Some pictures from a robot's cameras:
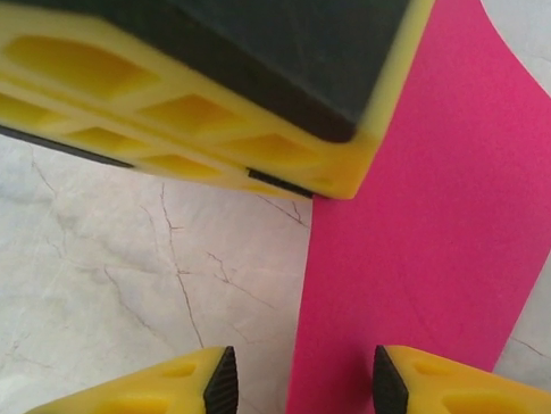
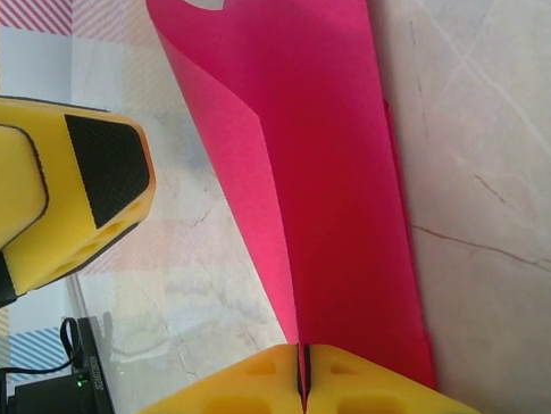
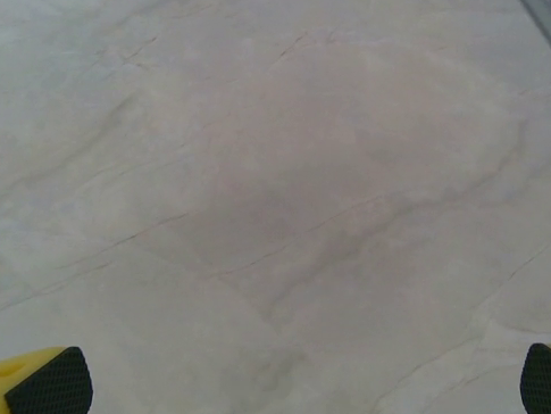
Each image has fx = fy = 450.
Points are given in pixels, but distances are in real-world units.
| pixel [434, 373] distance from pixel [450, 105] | 5.4 inches. |
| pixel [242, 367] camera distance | 7.4 inches. |
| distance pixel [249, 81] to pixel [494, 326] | 6.7 inches. |
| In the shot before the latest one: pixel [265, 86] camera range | 4.6 inches. |
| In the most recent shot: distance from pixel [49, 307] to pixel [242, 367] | 3.3 inches. |
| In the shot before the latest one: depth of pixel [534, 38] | 2.4 inches. |
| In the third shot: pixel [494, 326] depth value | 7.7 inches. |
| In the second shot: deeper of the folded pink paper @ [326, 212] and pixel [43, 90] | Pixel [43, 90]. |
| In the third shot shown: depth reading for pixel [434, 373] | 7.4 inches. |
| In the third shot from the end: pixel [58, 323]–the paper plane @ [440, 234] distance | 4.4 inches. |
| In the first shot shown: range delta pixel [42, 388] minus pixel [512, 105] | -1.2 inches. |
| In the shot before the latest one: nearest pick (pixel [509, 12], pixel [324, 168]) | Pixel [509, 12]. |
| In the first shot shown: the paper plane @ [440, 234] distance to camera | 5.1 inches. |
